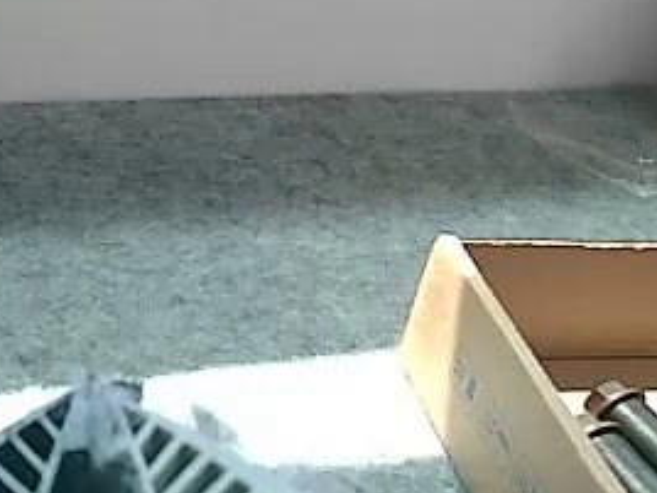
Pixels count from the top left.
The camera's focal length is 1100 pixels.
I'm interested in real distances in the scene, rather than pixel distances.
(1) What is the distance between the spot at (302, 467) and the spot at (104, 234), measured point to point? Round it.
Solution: 5 inches.
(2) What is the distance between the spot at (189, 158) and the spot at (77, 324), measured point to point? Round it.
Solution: 5 inches.
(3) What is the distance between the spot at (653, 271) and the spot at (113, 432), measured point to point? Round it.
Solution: 12 inches.
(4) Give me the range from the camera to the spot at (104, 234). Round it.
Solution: 16 inches.
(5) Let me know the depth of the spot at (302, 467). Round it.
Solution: 13 inches.
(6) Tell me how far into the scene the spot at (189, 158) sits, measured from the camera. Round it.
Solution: 19 inches.
